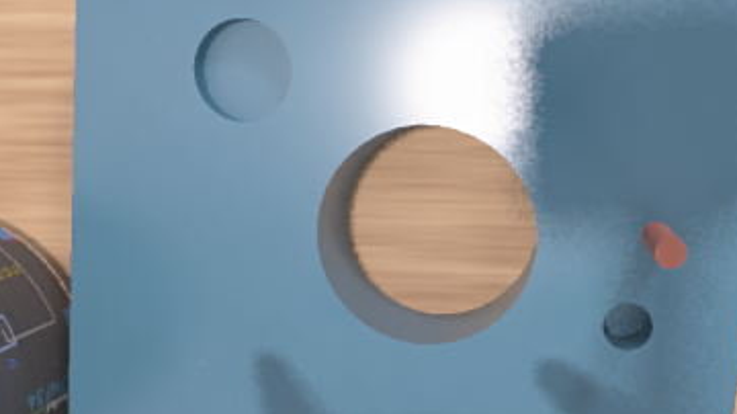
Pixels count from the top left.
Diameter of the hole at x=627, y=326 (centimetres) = 1.0
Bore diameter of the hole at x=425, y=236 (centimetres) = 4.5
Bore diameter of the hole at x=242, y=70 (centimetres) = 2.0
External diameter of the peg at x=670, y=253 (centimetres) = 0.5
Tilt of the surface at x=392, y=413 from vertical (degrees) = 90
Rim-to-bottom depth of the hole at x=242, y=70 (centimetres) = 0.5
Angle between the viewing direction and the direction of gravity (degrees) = 13
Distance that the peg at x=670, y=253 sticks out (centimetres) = 2.0
